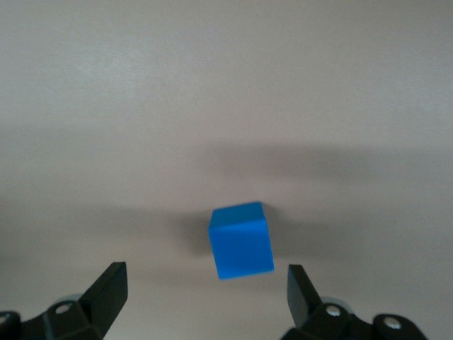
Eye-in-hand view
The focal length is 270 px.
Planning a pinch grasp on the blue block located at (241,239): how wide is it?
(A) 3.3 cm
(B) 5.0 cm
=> (B)
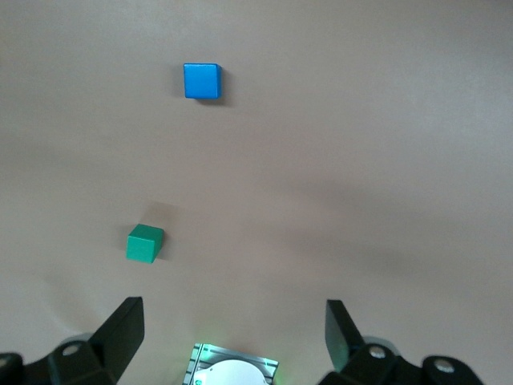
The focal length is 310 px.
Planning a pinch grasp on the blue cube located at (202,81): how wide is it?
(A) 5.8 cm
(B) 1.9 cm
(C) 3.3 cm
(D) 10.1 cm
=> (A)
